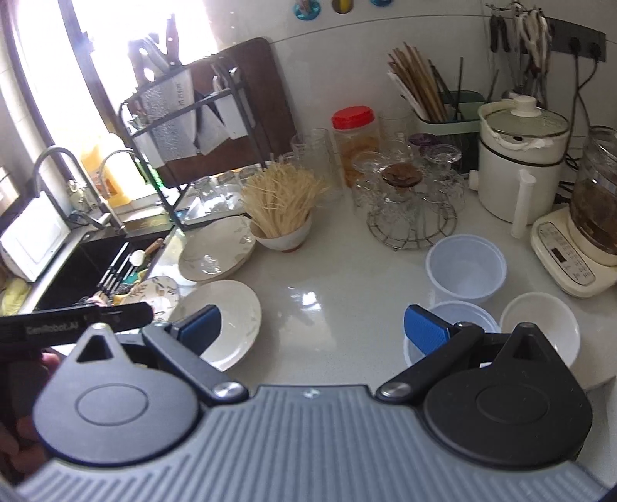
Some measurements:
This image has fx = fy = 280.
Query: Could you estimate how far the spot at pixel [369, 319] is from the camera?
Result: 15.3 in
Query: Which has more distance from the camera: the spot at pixel [260, 14] or the translucent plastic bowl at [465, 268]?
Result: the spot at pixel [260, 14]
Query: Distance of the spot at pixel [388, 387] from the lens?
Result: 2.2 in
